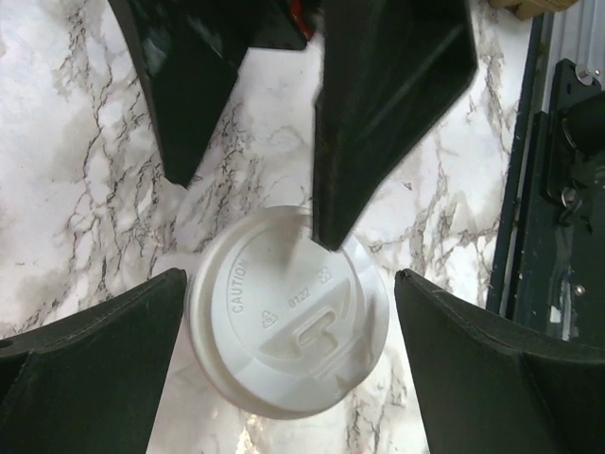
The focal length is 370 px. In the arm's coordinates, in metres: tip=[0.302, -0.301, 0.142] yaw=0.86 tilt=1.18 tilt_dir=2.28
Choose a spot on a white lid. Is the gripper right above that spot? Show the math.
White lid: pixel (288, 314)
Going straight down, the gripper lands at: (287, 278)
Gap right in the picture ≈ 0.000 m
Gap up in the picture ≈ -0.014 m
Picture right, in the arm's axes = (cos(yaw), sin(yaw)) = (cos(0.86), sin(0.86)) = (0.652, 0.758)
Picture up, in the arm's axes = (-sin(yaw), cos(yaw)) = (-0.758, 0.652)
Move = gap right × picture right + gap up × picture up = 0.000 × (0.652, 0.758) + (-0.014) × (-0.758, 0.652) = (0.011, -0.009) m
New position = tip + move = (0.302, -0.301) + (0.011, -0.009) = (0.313, -0.310) m
Length of the move = √(0.011² + (-0.009)²) = 0.014 m
Lined up (within 0.02 m)? 0.014 < 0.02, so yes
